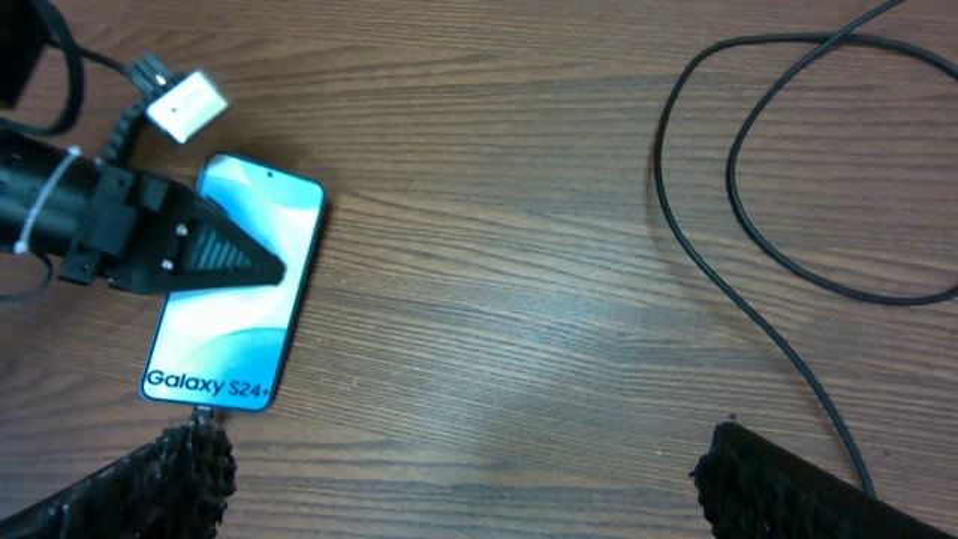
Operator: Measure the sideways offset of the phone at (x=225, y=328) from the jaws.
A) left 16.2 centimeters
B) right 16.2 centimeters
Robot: A) left 16.2 centimeters
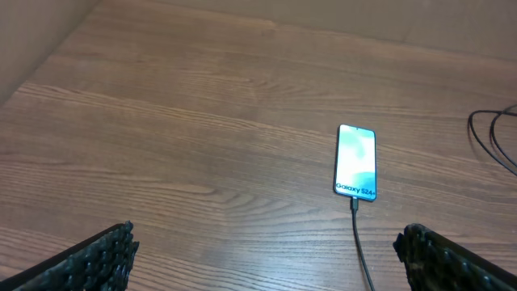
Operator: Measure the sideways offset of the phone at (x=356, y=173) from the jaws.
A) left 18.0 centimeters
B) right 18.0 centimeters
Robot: B) right 18.0 centimeters
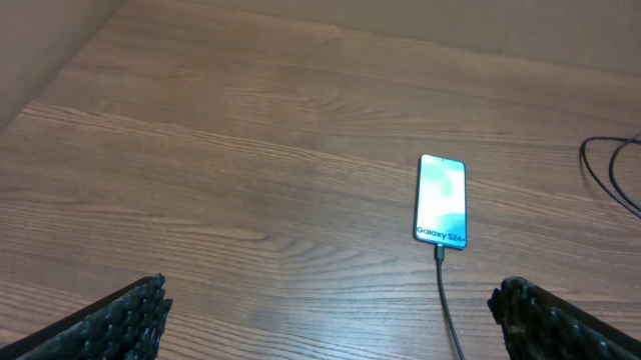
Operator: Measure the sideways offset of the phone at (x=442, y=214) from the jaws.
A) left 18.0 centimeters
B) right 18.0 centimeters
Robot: B) right 18.0 centimeters
